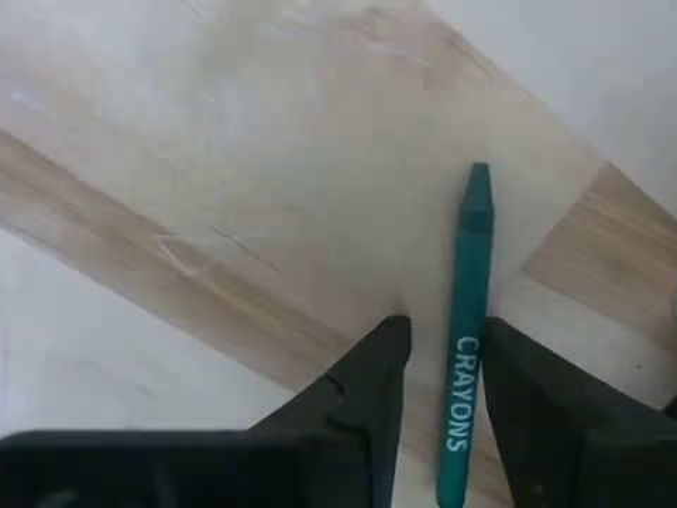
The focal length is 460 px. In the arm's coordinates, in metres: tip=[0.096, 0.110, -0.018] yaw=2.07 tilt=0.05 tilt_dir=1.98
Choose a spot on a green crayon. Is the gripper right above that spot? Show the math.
Green crayon: at (461, 332)
Spot straight below the gripper: (441, 336)
Gap right in the picture: about 0.004 m
Gap up in the picture: about 0.005 m
Picture right, in the arm's axes = (cos(yaw), sin(yaw)) = (cos(2.07), sin(2.07)) = (-0.479, 0.878)
Picture up, in the arm's axes = (-sin(yaw), cos(yaw)) = (-0.878, -0.479)
Move = gap right * picture right + gap up * picture up = 0.004 * (-0.479, 0.878) + 0.005 * (-0.878, -0.479) = (-0.006, 0.001) m
Target = tip + move = (0.096, 0.110) + (-0.006, 0.001) = (0.090, 0.111) m
Distance to move = sqrt((-0.006)^2 + 0.001^2) = 0.006 m
Lined up (within 0.02 m)? 0.006 < 0.02, so yes
